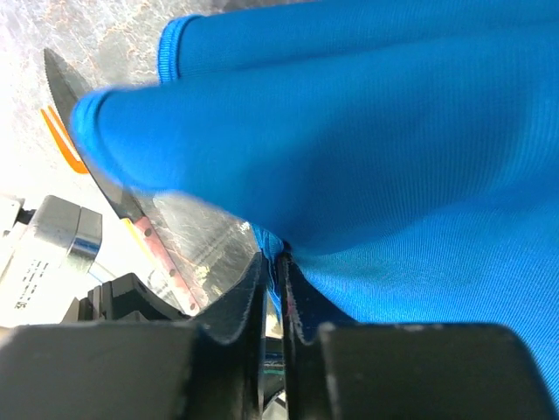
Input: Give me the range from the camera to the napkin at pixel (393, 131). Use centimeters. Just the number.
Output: 8.2
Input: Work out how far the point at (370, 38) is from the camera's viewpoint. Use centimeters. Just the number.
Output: 7.9
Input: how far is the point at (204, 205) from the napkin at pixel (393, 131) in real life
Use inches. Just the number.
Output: 5.1
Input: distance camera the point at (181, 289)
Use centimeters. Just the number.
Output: 31.5
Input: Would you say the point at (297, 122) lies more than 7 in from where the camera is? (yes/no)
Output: no
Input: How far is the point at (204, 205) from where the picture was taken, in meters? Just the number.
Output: 0.190
